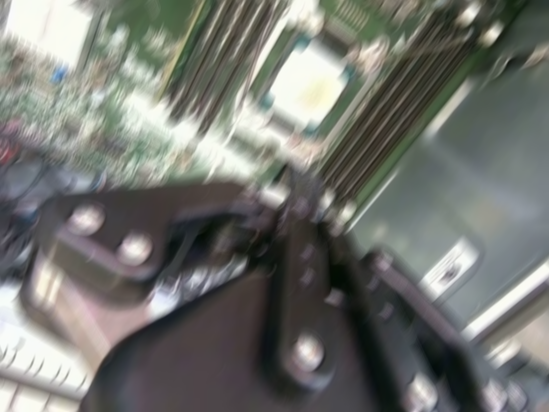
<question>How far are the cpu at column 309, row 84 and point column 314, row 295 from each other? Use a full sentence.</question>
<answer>A straight line from the cpu at column 309, row 84 to point column 314, row 295 would be 181 mm long.</answer>
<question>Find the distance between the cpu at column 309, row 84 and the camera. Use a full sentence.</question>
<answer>The z-distance from the camera to the cpu at column 309, row 84 is 230 mm.</answer>
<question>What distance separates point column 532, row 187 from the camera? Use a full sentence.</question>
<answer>The range from the camera to point column 532, row 187 is 157 mm.</answer>
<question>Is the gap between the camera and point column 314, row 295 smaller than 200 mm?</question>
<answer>yes</answer>
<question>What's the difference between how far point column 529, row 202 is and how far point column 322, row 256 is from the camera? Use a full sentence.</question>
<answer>From the viewpoint, point column 529, row 202 is farther than point column 322, row 256 by approximately 53 mm.</answer>
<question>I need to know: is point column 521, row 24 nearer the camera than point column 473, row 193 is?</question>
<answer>no</answer>
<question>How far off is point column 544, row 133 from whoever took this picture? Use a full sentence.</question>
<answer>The depth of point column 544, row 133 is 166 mm.</answer>
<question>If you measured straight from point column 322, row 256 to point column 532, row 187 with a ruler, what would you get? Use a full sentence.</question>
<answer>Point column 322, row 256 and point column 532, row 187 sit about 122 mm from each other.</answer>
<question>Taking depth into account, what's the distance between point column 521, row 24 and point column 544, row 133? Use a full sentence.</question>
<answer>distance from point column 521, row 24 to point column 544, row 133 is roughly 94 mm</answer>
